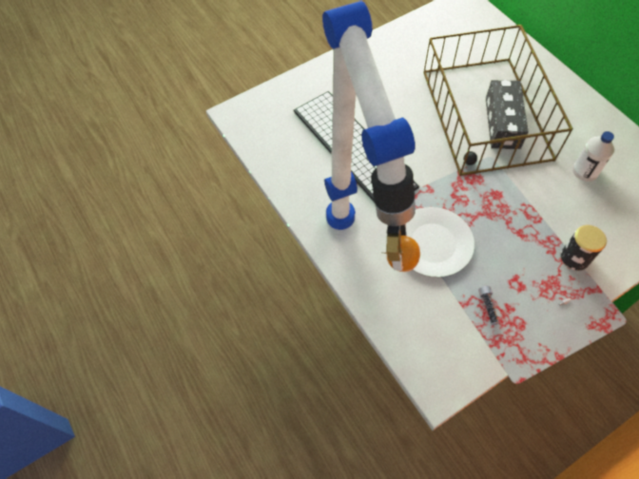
Report the point-to-point distance between the plate @ (440, 241) and the bottle @ (594, 157). Answer: Approximately 0.46 m.
Report the point-to-point distance between the box @ (506, 112) and the bolt @ (489, 303). Answer: Approximately 0.57 m.
Report the point-to-point distance between the spot at pixel (330, 28) and the spot at pixel (590, 262). Answer: Approximately 0.89 m.
Report the point-to-point distance between the spot at pixel (320, 193) and the spot at pixel (433, 248). Answer: Approximately 0.34 m.
